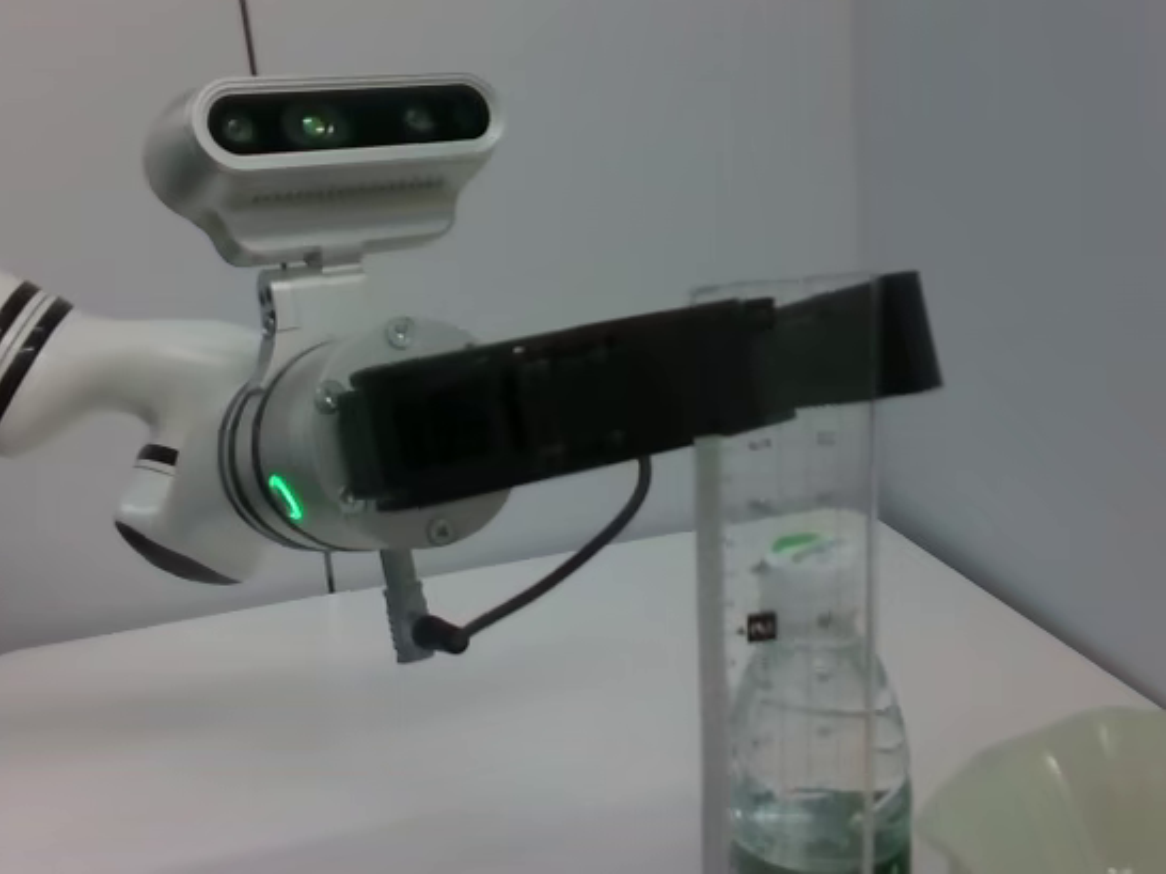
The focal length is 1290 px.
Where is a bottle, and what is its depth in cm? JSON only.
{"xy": [799, 714], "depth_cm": 40.5}
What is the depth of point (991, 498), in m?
0.797
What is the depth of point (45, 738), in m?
0.678
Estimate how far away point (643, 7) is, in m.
0.823
